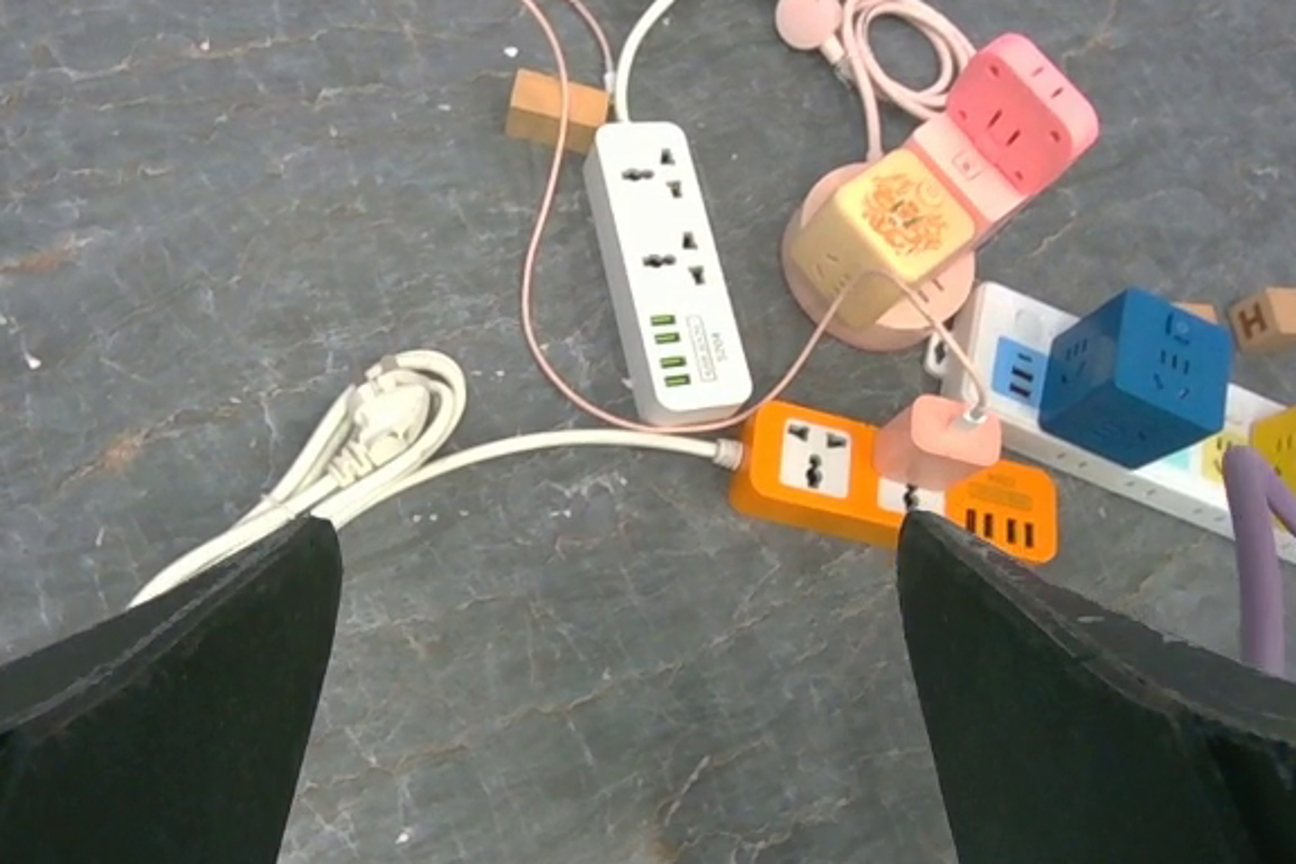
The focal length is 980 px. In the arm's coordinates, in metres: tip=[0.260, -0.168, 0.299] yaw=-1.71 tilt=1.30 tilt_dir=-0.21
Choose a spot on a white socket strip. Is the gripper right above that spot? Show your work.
White socket strip: at (687, 370)
Where the gripper would land: (456, 729)
Offset right in the picture ≈ 0.095 m
Offset up in the picture ≈ 0.159 m
Picture right, in the arm's axes = (cos(yaw), sin(yaw)) = (cos(-1.71), sin(-1.71)) = (-0.139, -0.990)
Picture up, in the arm's axes = (-sin(yaw), cos(yaw)) = (0.990, -0.139)
Move = offset right × picture right + offset up × picture up = 0.095 × (-0.139, -0.990) + 0.159 × (0.990, -0.139) = (0.144, -0.116) m
Target = tip + move = (0.260, -0.168) + (0.144, -0.116) = (0.404, -0.284) m
Length of the move = √(0.144² + (-0.116)²) = 0.185 m
Lined up (within 0.02 m)? 0.185 ≥ 0.02, so no
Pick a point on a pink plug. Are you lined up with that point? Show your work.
Pink plug: at (939, 439)
Where the gripper would land: (456, 729)
Offset right in the picture ≈ 0.196 m
Offset up in the picture ≈ 0.116 m
Picture right, in the arm's axes = (cos(yaw), sin(yaw)) = (cos(-1.71), sin(-1.71)) = (-0.139, -0.990)
Picture up, in the arm's axes = (-sin(yaw), cos(yaw)) = (0.990, -0.139)
Move = offset right × picture right + offset up × picture up = 0.196 × (-0.139, -0.990) + 0.116 × (0.990, -0.139) = (0.088, -0.210) m
Target = tip + move = (0.260, -0.168) + (0.088, -0.210) = (0.348, -0.378) m
Length of the move = √(0.088² + (-0.210)²) = 0.228 m
Lined up (within 0.02 m)? 0.228 ≥ 0.02, so no
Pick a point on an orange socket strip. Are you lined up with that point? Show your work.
Orange socket strip: at (806, 482)
Where the gripper would land: (456, 729)
Offset right in the picture ≈ 0.151 m
Offset up in the picture ≈ 0.108 m
Picture right, in the arm's axes = (cos(yaw), sin(yaw)) = (cos(-1.71), sin(-1.71)) = (-0.139, -0.990)
Picture up, in the arm's axes = (-sin(yaw), cos(yaw)) = (0.990, -0.139)
Move = offset right × picture right + offset up × picture up = 0.151 × (-0.139, -0.990) + 0.108 × (0.990, -0.139) = (0.086, -0.165) m
Target = tip + move = (0.260, -0.168) + (0.086, -0.165) = (0.346, -0.333) m
Length of the move = √(0.086² + (-0.165)²) = 0.186 m
Lined up (within 0.02 m)? 0.186 ≥ 0.02, so no
